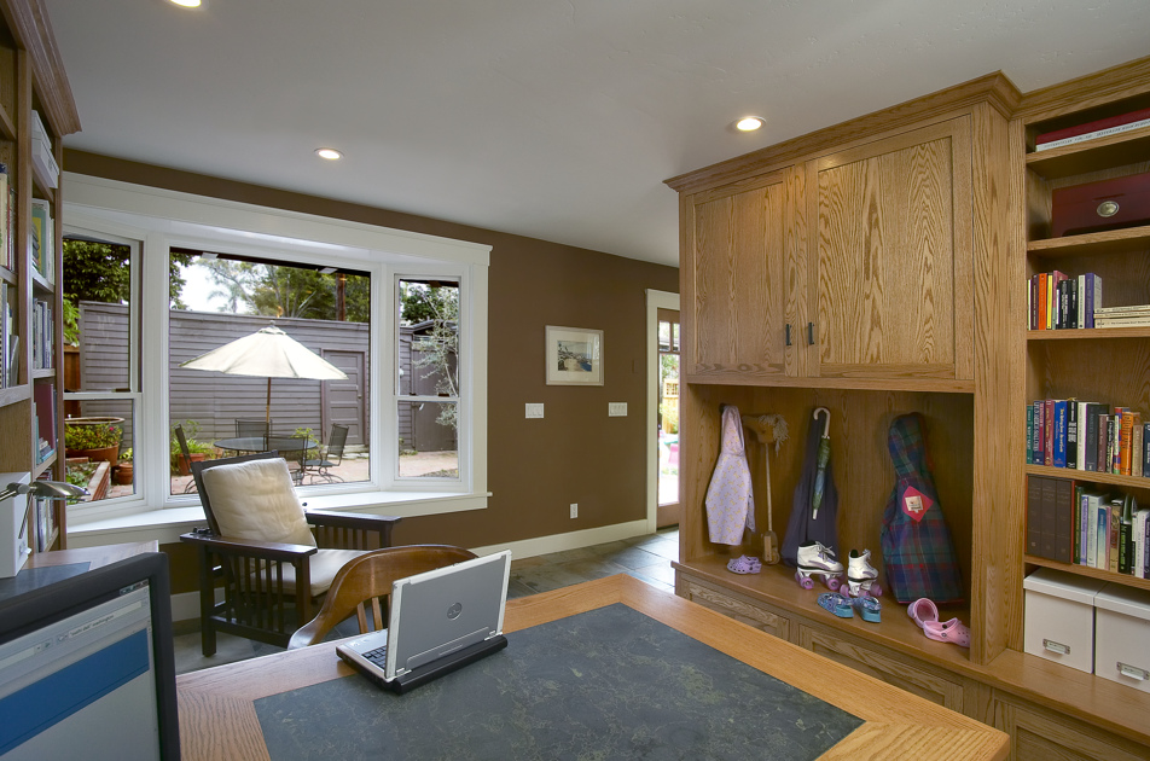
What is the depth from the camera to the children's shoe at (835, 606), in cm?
239.1
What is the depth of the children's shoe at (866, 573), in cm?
250.2
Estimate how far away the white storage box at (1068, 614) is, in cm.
199.9
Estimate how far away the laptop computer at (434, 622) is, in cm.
120.0
